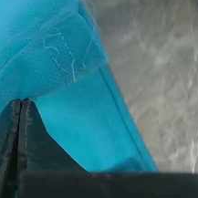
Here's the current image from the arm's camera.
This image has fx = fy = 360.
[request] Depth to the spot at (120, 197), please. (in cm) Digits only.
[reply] 3.4
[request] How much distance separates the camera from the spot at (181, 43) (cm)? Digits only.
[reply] 24.1
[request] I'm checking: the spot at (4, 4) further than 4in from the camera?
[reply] Yes.
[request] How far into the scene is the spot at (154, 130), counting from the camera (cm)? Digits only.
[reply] 25.2
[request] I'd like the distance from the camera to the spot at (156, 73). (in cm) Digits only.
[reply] 24.0
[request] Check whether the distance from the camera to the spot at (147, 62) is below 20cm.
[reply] No.
